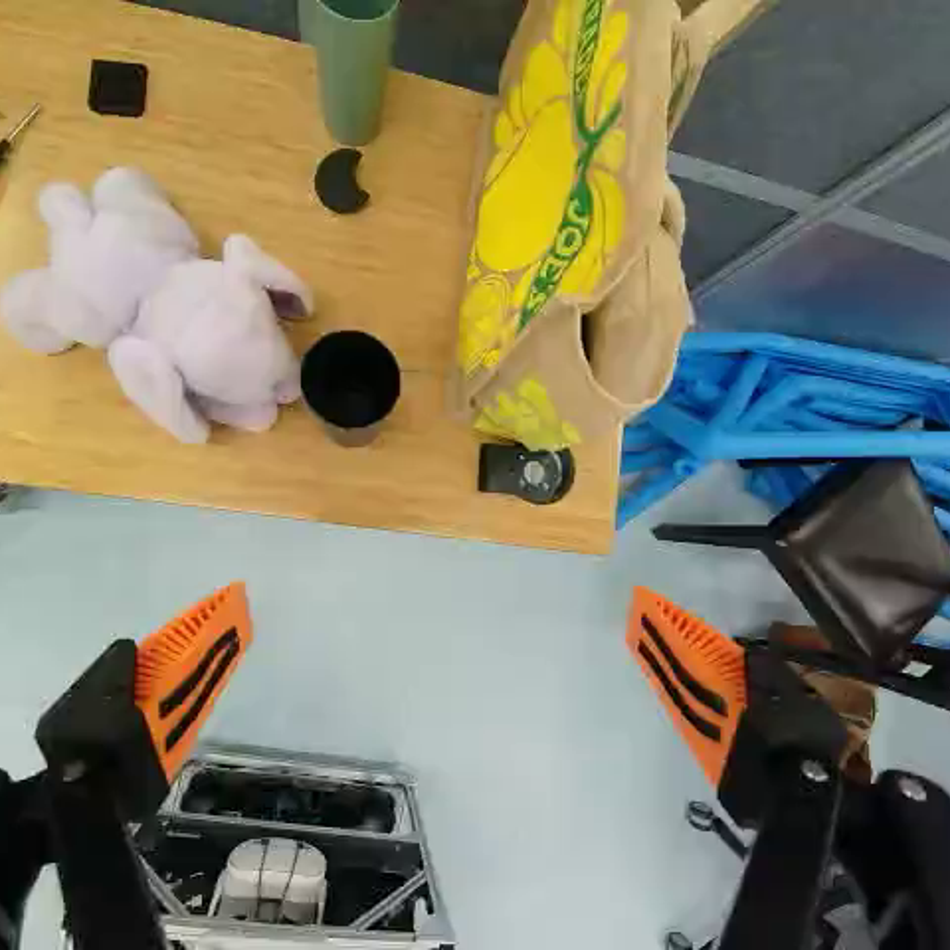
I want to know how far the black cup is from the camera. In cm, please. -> 52.7 centimeters
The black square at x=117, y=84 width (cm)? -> 6.3 centimeters
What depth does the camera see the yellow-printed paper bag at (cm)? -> 30.0 centimeters
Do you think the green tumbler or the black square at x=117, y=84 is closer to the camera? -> the green tumbler
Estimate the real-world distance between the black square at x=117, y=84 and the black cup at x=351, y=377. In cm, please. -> 45.3 centimeters
